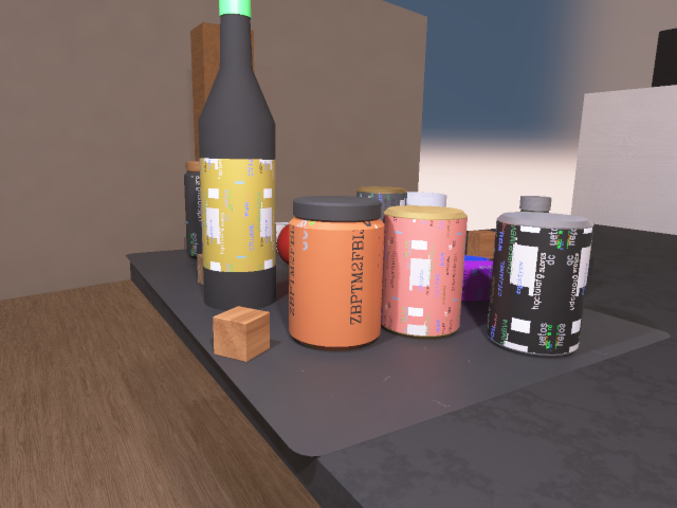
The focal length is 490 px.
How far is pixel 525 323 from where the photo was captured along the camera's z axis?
15.31 inches

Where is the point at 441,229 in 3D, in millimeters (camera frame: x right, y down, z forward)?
(85, -21, 406)

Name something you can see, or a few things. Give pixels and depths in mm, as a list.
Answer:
- bottle (237, 175): 468 mm
- block (480, 243): 765 mm
- jar (335, 271): 379 mm
- can (423, 270): 412 mm

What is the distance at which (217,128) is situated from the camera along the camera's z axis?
460 mm

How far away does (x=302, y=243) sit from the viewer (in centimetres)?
38.5

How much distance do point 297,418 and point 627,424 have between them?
0.655 ft

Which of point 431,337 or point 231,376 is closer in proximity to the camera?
point 231,376

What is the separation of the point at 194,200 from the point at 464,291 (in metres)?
0.40

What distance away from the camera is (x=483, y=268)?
0.54 meters

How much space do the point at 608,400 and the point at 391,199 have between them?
41.2 centimetres

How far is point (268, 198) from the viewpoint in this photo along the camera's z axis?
1.610ft

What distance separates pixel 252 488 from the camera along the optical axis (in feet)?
4.57

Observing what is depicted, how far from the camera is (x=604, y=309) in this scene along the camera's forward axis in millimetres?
526

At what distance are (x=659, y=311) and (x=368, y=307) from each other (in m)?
0.34

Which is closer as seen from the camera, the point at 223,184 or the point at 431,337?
the point at 431,337

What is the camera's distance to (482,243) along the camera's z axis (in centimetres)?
76.7

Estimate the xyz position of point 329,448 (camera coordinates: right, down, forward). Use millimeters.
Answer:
(-5, 105, 266)

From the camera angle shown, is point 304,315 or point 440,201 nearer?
point 304,315
